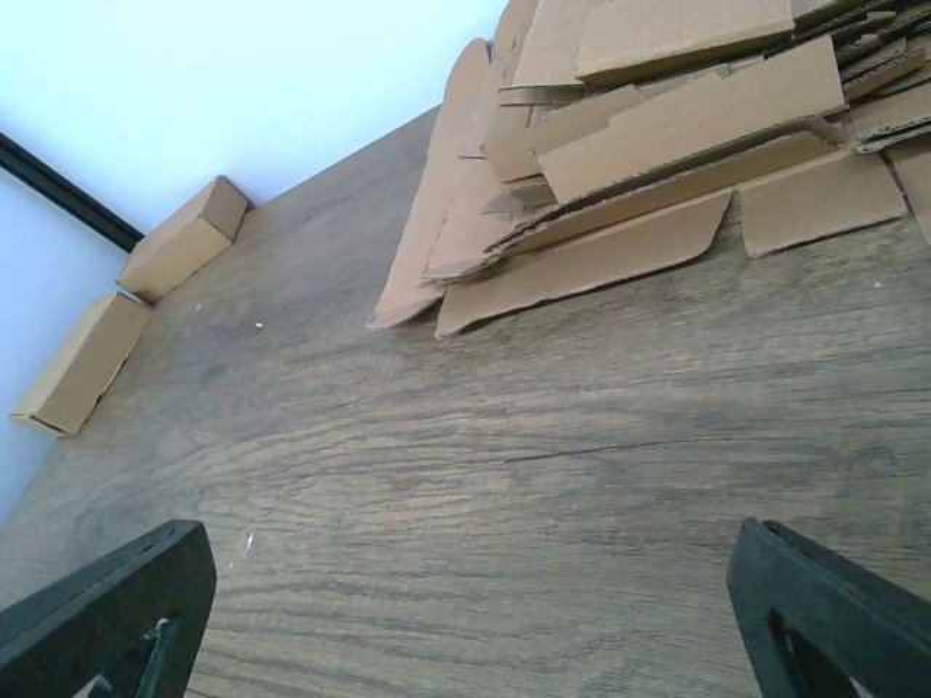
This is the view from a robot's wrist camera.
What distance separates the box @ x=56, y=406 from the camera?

66 centimetres

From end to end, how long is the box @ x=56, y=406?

19 centimetres

